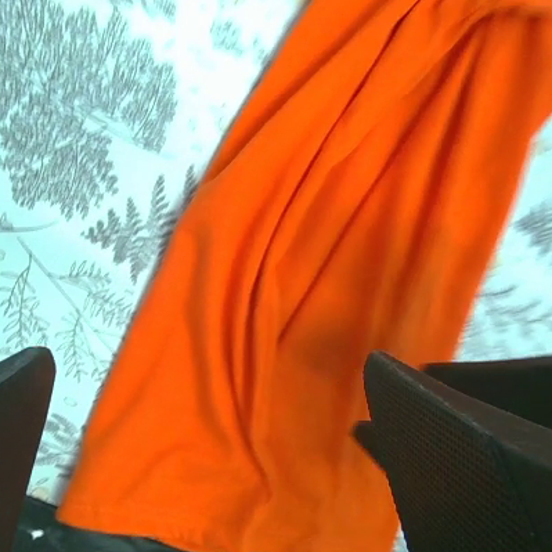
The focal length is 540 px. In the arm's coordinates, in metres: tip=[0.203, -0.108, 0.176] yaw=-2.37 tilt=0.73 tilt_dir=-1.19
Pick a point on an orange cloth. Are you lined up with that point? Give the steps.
Orange cloth: at (335, 238)
Going straight down, the gripper lands at: (115, 271)
Gap right in the picture ≈ 0.129 m
Gap up in the picture ≈ 0.015 m
Picture right, in the arm's axes = (cos(yaw), sin(yaw)) = (cos(-2.37), sin(-2.37)) = (-0.717, -0.697)
Picture up, in the arm's axes = (-sin(yaw), cos(yaw)) = (0.697, -0.717)
Move = gap right · picture right + gap up · picture up = 0.129 · (-0.717, -0.697) + 0.015 · (0.697, -0.717) = (-0.082, -0.101) m
Target = tip + move = (0.203, -0.108) + (-0.082, -0.101) = (0.121, -0.209) m
Length of the move = √((-0.082)² + (-0.101)²) = 0.130 m
Lined up (within 0.02 m)? 0.130 ≥ 0.02, so no
